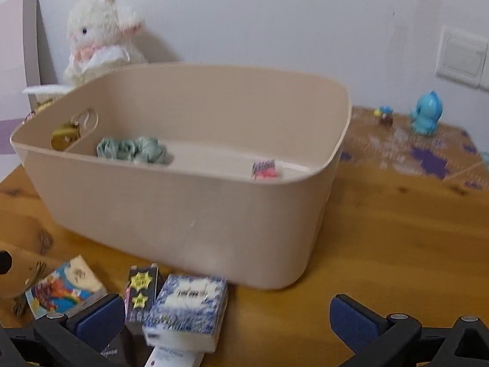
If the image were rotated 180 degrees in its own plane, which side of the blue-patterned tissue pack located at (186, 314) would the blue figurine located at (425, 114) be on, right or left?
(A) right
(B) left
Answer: B
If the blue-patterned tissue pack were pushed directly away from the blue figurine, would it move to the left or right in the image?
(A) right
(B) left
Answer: B
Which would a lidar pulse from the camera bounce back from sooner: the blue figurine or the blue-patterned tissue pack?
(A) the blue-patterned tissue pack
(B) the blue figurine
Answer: A
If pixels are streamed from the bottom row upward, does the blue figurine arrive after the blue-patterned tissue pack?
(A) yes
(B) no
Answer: A
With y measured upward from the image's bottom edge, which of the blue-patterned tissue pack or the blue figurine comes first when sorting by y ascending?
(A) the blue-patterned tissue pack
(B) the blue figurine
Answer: A
